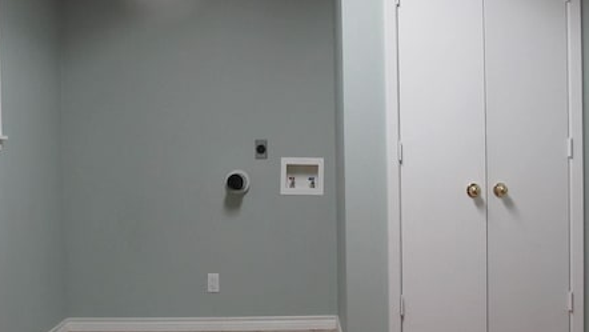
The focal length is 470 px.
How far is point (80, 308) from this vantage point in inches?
119

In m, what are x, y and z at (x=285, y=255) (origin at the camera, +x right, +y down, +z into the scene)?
(-0.06, 0.58, 3.05)

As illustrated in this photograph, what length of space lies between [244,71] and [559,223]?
198 cm

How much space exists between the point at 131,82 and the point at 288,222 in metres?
1.35

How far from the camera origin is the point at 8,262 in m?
2.42

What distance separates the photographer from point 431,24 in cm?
238

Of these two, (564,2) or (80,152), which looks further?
(80,152)

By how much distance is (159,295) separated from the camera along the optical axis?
3027 mm

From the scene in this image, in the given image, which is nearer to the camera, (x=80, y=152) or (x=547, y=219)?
(x=547, y=219)

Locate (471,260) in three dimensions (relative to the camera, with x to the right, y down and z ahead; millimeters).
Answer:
(884, 475, 2388)

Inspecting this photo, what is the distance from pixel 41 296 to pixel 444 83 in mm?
2545

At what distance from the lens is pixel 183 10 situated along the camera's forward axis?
302 centimetres

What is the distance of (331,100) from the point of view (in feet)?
10.0

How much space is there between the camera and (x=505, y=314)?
2397mm

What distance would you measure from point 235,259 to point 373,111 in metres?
1.33

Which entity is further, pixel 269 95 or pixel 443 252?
pixel 269 95

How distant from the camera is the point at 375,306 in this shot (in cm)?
241

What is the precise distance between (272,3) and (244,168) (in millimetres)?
1068

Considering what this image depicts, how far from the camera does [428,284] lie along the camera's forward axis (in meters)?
2.39

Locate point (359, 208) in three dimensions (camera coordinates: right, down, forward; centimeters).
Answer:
(33, 22, 241)

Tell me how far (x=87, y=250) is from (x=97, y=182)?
0.44 m
